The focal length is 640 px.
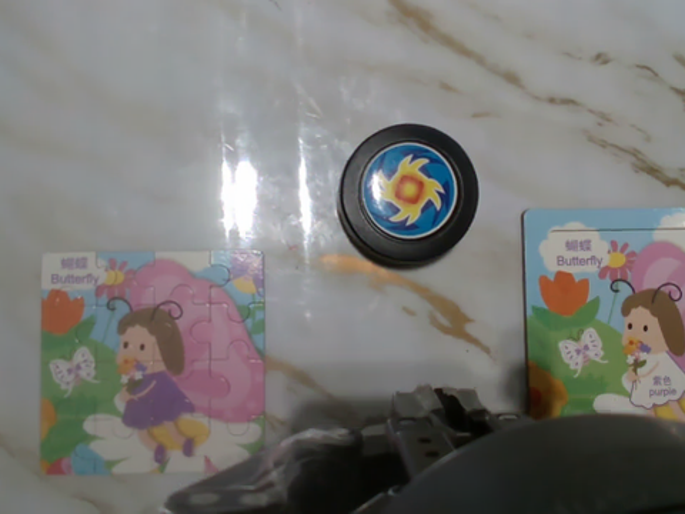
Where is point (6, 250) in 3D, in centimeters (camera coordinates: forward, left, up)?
(35.1, 18.5, 0.4)

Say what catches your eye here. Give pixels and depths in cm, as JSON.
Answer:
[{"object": "black disc", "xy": [408, 196], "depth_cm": 33.6}]

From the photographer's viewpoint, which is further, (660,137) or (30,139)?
(660,137)

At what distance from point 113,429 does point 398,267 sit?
7.10 inches

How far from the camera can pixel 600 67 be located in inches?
14.90

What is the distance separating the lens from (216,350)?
0.35 meters

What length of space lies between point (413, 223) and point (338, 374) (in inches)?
3.73

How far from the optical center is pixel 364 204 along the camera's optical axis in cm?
33.6

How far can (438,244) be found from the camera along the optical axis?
0.34 m

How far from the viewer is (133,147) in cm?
35.9

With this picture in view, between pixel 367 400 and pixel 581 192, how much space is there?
170mm

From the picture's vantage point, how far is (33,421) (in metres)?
0.35

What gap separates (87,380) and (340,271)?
15.1cm

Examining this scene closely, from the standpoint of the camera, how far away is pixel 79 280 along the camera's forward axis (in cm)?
35.2

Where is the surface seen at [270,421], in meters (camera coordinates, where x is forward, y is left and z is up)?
(0.356, 0.040, -0.091)

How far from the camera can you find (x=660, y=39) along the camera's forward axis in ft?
1.25
